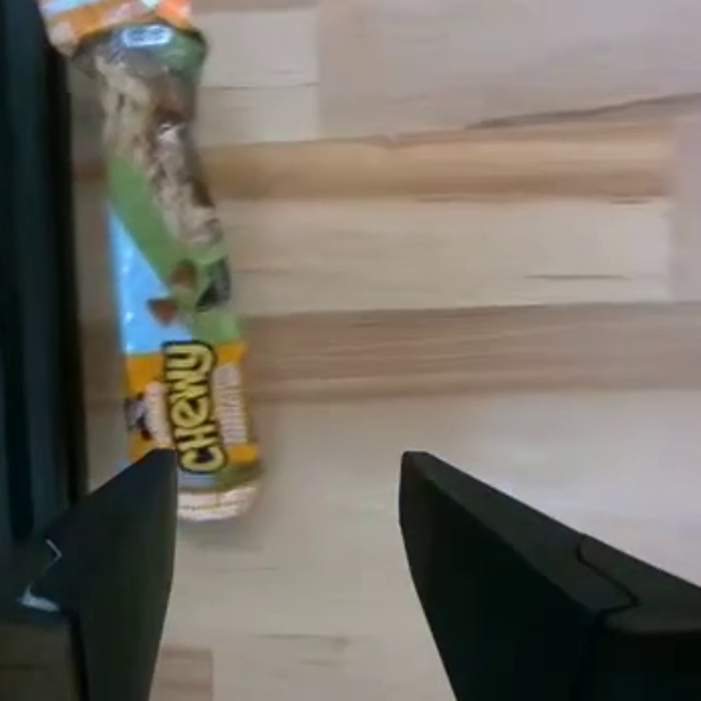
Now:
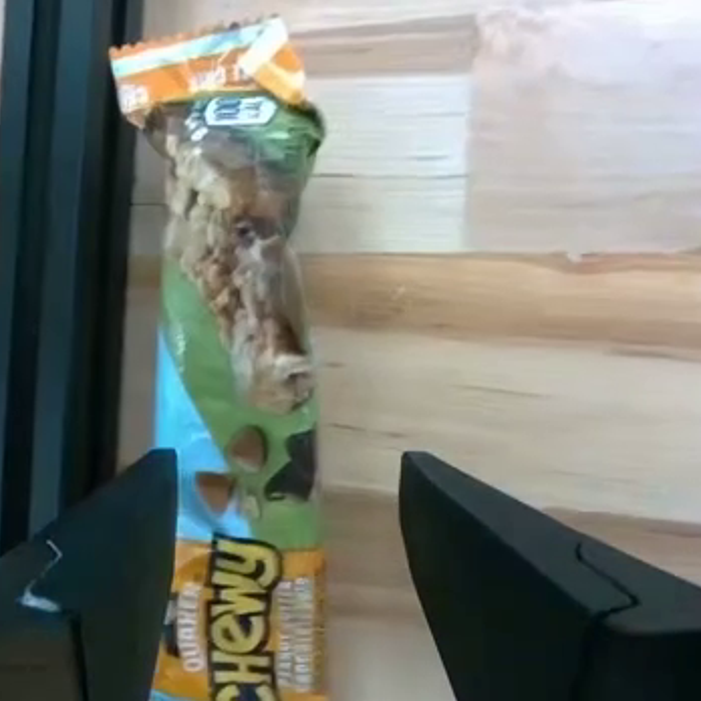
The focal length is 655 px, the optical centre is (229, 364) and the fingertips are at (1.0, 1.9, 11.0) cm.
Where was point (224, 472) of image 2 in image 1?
[167, 297]
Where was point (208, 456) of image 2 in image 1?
[154, 288]
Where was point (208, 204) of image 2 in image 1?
[133, 104]
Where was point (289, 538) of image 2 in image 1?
[217, 336]
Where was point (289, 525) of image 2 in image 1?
[216, 326]
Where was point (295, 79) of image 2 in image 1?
[182, 11]
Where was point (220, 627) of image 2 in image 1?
[177, 410]
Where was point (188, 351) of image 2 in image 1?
[131, 213]
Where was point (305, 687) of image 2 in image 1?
[242, 439]
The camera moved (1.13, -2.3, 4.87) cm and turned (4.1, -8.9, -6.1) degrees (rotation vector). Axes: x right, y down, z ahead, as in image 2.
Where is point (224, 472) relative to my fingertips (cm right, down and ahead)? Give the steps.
In image 1: (167, 297)
Lens distortion: small
With the camera's turn undone = (167, 297) rotated by (-4.1, 8.9, 6.1) degrees = (274, 343)
Shift in y = 343 - 472 = -129 px
Pixels from centre = 343 - 364 = -21 px
Depth = (focal length · move down - pixels from centre · move ahead) / shift = (655 · (-2.3) - (-21) · 4.87) / (-129) = (-1506.5 - (-102.27)) / (-129) = -1404.23 / (-129) = 10.9 cm
Right of the camera = (x - centre x) · depth / focal length = (224 - 229) · 10.9 / 655 = -0.1 cm
Down from the camera = (y - centre y) · depth / focal length = (472 - 364) · 10.9 / 655 = 1.8 cm
Offset = (right, down, depth) - fingertips = (-0.1, 1.8, 10.9) - (1.0, 1.9, 11.0) = (-1.1, -0.1, -0.1) cm
If I closed now, would that point be between the fingertips? yes
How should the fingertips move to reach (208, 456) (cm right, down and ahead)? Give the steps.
In image 1: (154, 288)
Lens distortion: small
With the camera's turn undone = (154, 288) rotated by (-4.1, 8.9, 6.1) degrees = (262, 333)
Shift in y = 333 - 456 = -123 px
Pixels from centre = 333 - 364 = -31 px
Depth = (focal length · move down - pixels from centre · move ahead) / shift = (655 · (-2.3) - (-31) · 4.87) / (-123) = (-1506.5 - (-150.97)) / (-123) = -1355.53 / (-123) = 11.0 cm
Right of the camera = (x - centre x) · depth / focal length = (208 - 229) · 11.0 / 655 = -0.4 cm
Down from the camera = (y - centre y) · depth / focal length = (456 - 364) · 11.0 / 655 = 1.5 cm
Offset = (right, down, depth) - fingertips = (-0.4, 1.5, 11.0) - (1.0, 1.9, 11.0) = (-1.4, -0.4, 0.0) cm
If I closed now, would that point be between the fingertips? yes
